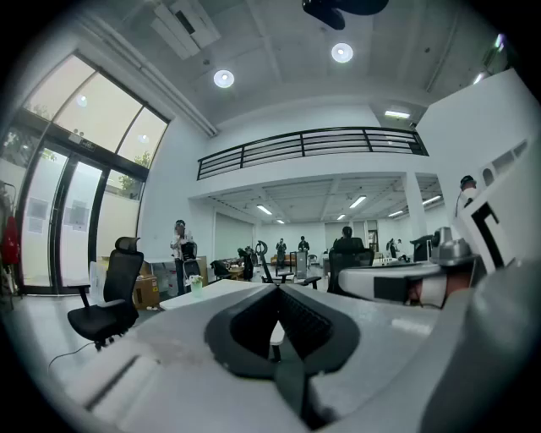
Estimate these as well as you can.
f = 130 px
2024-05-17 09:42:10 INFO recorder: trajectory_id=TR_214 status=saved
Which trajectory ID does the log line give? The trajectory ID in the log line is TR_214.
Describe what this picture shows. A fisheye view from behind a dark gripper looks across a bright, high-ceilinged workspace with people, office furniture and a railed upper level.
Distance of the spot at pixel (317, 235) from the lens? 5.36 m
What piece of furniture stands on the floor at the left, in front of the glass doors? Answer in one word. Chair
Camera-to-spot at pixel (225, 131) range? 3.57 m
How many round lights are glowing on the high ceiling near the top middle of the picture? Two round lights
For this image, determine the depth of the table @ (211, 293). 0.80 m
How far back from the spot at pixel (172, 200) is the spot at pixel (304, 196) along the optical axis? 1.24 m
